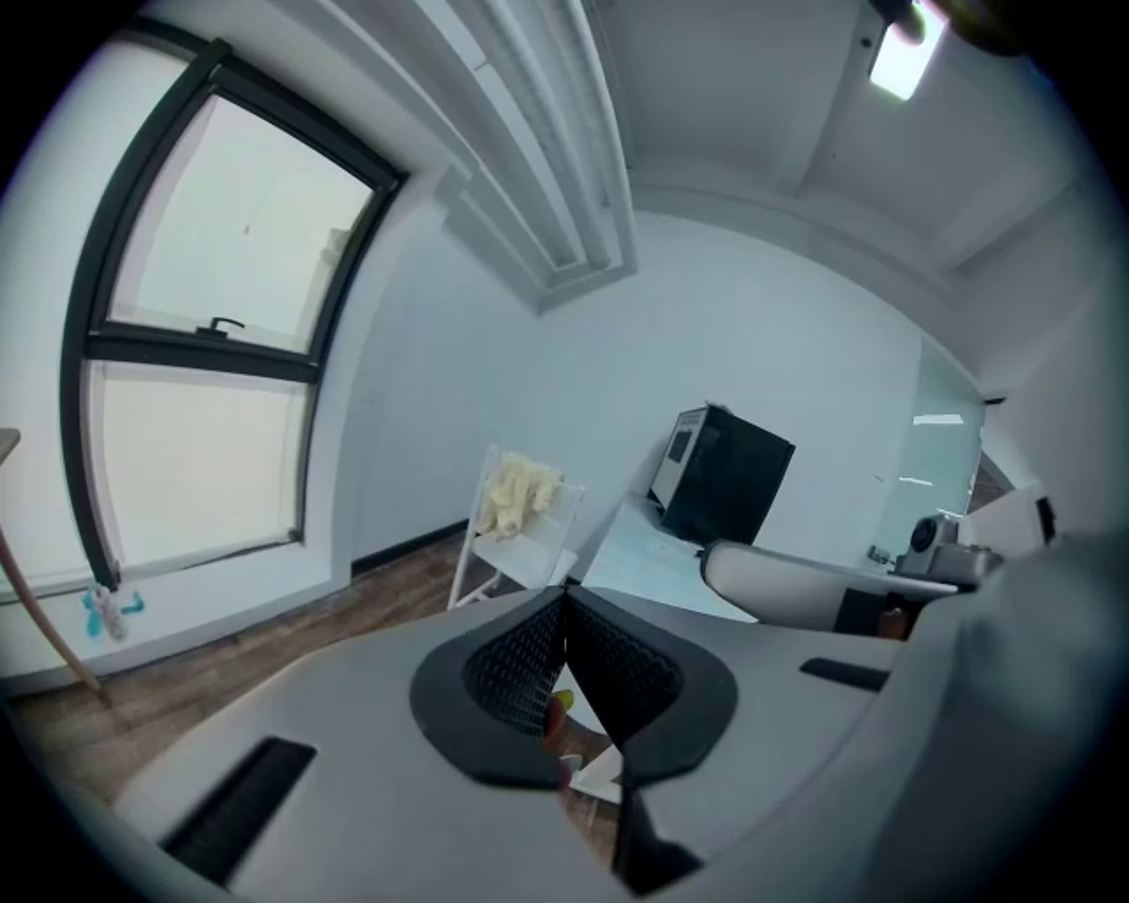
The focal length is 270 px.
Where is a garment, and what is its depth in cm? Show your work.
Location: (523, 487)
Edge pixels: (499, 538), (533, 462)
Span in pixels = √((533 − 499)² + (538 − 462)²) = 83 px
Physical span ≈ 25.1 cm
Depth = focal length × physical span ÷ span in pixels = 270 × 25.1 ÷ 83 = 81.7 cm
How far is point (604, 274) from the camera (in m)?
1.492
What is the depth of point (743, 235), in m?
1.191
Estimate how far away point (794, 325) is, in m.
1.137
